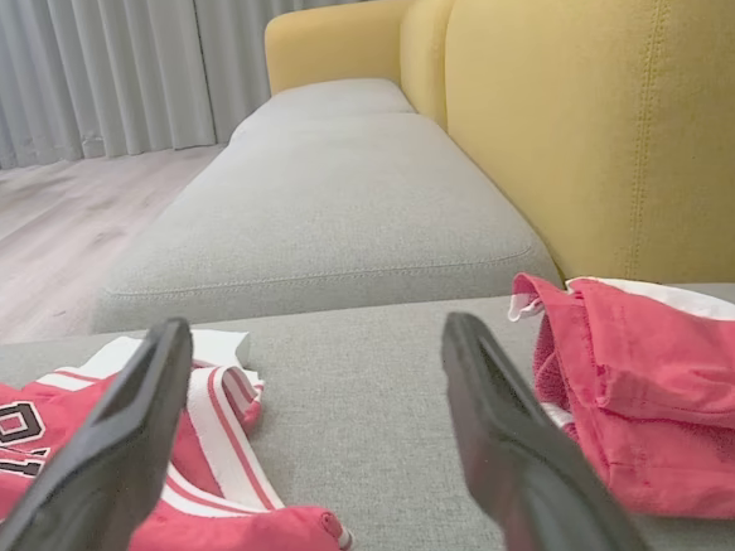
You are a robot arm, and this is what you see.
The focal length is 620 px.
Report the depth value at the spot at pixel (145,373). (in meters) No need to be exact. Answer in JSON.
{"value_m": 0.09}
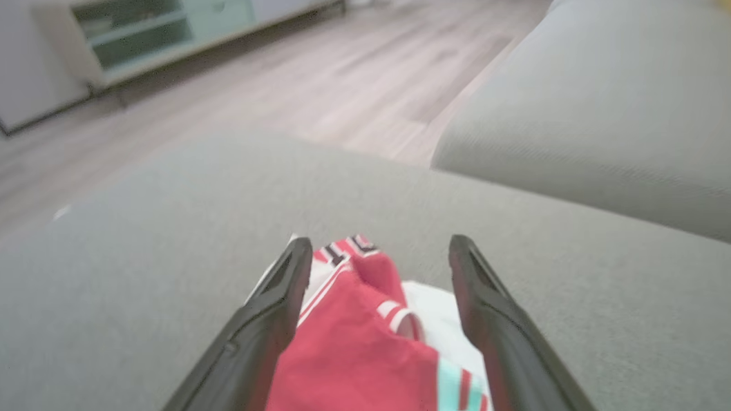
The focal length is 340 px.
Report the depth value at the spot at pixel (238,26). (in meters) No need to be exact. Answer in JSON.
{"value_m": 2.14}
